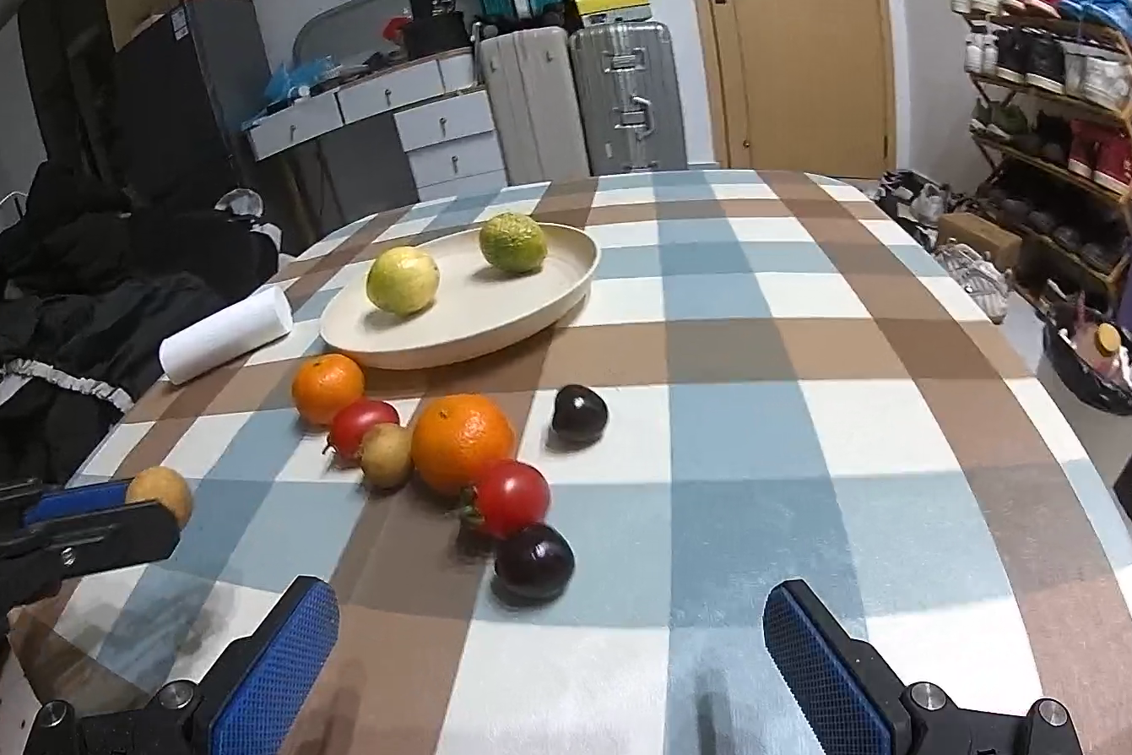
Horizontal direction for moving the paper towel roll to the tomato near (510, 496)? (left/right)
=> right
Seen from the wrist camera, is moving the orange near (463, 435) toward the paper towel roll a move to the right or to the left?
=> left
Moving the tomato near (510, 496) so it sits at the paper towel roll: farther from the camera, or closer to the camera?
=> farther
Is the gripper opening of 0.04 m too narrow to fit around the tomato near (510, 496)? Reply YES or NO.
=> NO
